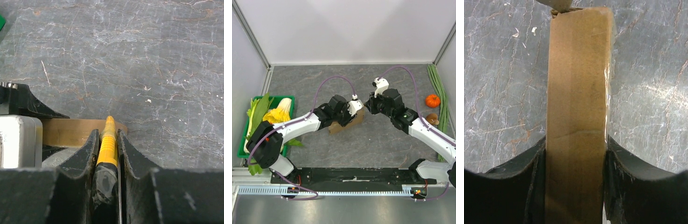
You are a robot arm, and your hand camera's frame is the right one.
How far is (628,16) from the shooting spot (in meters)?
0.216

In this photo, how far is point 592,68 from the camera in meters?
0.095

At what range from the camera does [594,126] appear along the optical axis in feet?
0.316

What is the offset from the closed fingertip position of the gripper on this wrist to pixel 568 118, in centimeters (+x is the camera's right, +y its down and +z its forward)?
(-0.4, -1.6, -5.1)

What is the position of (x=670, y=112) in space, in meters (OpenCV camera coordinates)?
(0.113, 0.001, 0.215)

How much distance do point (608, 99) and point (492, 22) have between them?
222mm

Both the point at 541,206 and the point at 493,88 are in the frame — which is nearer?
the point at 541,206

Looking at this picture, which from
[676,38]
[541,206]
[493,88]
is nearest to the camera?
[541,206]

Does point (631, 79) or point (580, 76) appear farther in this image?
point (631, 79)

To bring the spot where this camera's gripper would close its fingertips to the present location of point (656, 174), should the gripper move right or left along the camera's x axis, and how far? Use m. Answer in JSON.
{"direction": "right", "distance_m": 0.029}

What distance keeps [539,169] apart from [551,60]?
2.22 inches

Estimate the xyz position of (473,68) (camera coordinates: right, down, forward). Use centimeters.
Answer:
(-13.9, -6.0, 24.8)

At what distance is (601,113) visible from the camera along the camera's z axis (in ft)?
0.314

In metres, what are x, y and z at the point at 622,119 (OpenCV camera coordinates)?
(0.058, 0.009, 0.224)

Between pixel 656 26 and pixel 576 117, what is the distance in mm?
181

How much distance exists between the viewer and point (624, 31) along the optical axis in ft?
0.714

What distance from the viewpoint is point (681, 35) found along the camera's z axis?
20.9 cm

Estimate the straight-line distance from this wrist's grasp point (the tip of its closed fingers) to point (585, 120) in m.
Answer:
0.055

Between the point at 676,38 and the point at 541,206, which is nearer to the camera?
the point at 541,206

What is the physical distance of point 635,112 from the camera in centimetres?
22.1

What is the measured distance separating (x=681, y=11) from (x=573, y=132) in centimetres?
20.8

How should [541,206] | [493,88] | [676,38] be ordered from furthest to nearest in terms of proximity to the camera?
[493,88] > [676,38] > [541,206]

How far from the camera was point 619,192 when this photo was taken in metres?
0.076

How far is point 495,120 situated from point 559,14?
0.628 ft

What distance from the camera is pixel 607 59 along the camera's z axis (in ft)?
0.311

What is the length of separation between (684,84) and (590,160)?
0.574 ft

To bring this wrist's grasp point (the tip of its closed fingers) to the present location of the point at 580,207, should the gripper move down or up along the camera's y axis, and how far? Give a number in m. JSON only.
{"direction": "down", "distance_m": 0.033}
